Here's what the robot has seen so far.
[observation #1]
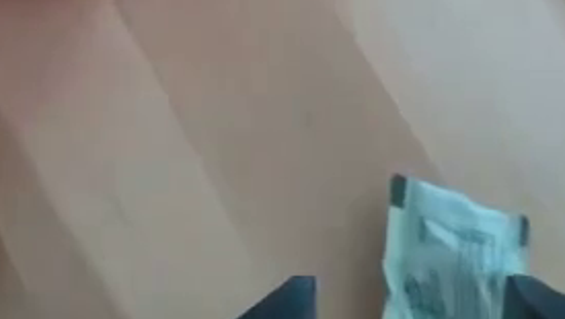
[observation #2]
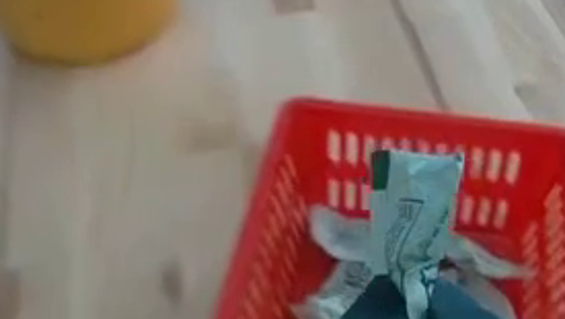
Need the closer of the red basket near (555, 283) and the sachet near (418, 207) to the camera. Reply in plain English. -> The sachet is closest.
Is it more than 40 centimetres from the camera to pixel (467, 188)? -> No.
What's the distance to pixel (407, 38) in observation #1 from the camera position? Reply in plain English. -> Estimated at 15.3 centimetres.
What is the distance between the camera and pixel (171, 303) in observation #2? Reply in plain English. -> 26.9 centimetres or so.
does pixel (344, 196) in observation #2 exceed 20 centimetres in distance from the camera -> Yes.
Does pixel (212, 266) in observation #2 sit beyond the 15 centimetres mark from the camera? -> Yes.
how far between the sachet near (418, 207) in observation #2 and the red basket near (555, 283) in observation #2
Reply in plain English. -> ~14.5 centimetres
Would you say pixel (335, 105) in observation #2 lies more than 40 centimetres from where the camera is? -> No.
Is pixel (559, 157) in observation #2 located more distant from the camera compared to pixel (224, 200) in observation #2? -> No.
